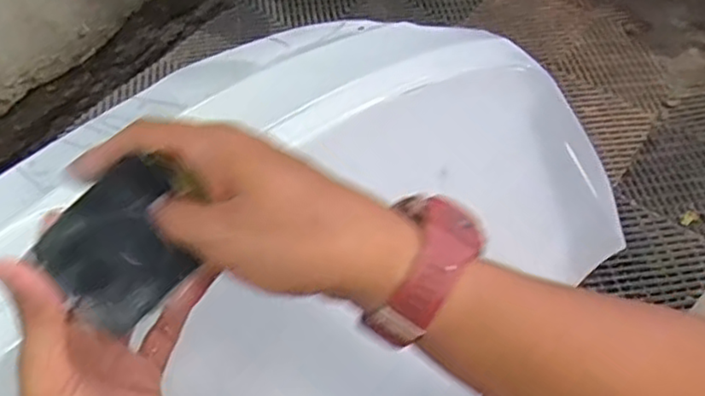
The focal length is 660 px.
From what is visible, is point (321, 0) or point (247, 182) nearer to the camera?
point (247, 182)

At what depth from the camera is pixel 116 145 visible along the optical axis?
331 mm

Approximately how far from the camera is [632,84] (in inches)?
47.12

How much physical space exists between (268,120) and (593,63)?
2.455 feet

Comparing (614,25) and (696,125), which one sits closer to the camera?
(696,125)

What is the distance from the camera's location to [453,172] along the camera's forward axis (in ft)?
2.210

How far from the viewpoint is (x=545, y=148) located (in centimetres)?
76.6

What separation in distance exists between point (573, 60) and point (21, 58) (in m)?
0.986

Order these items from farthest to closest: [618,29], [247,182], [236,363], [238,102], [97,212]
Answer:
[618,29], [238,102], [236,363], [97,212], [247,182]

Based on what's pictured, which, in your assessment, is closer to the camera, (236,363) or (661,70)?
(236,363)

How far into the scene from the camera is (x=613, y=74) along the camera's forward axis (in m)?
1.205

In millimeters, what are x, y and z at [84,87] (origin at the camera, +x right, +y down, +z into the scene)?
(-539, -222, 1333)

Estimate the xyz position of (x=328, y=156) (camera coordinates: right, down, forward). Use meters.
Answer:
(-0.024, -0.041, 0.654)

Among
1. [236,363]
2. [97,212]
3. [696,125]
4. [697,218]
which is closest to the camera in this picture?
[97,212]

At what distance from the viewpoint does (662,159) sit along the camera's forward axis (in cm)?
109.8

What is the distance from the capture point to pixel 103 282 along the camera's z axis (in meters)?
0.359

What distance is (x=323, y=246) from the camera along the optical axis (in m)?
0.293

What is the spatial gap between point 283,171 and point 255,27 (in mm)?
1021

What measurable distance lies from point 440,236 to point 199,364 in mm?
360

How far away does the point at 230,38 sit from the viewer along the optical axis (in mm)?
1259

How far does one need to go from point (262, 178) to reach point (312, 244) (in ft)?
0.125

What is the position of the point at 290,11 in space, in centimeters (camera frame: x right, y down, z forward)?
(-12.5, -37.8, 134.4)

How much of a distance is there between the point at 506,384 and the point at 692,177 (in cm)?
91.1
